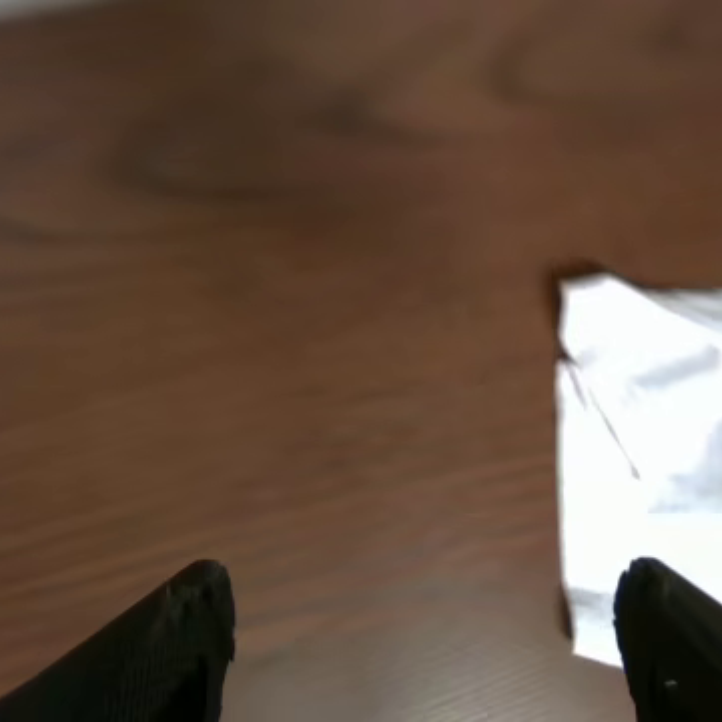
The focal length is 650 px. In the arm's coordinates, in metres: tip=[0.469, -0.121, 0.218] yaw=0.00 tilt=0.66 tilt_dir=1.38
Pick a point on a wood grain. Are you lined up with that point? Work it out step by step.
Wood grain: at (185, 227)
Where the gripper would land if lowered vertically: (355, 520)
Offset right in the picture ≈ -0.089 m
Offset up in the picture ≈ 0.142 m
Picture right, in the arm's axes = (cos(yaw), sin(yaw)) = (cos(0.00), sin(0.00)) = (1.000, 0.000)
Picture up, in the arm's axes = (-sin(yaw), cos(yaw)) = (0.000, 1.000)
Move = offset right × picture right + offset up × picture up = -0.089 × (1.000, 0.000) + 0.142 × (0.000, 1.000) = (-0.089, 0.142) m
New position = tip + move = (0.469, -0.121) + (-0.089, 0.142) = (0.380, 0.021) m
Distance to move = √((-0.089)² + 0.142²) = 0.168 m
Lined up (within 0.02 m)? 0.168 ≥ 0.02, so no
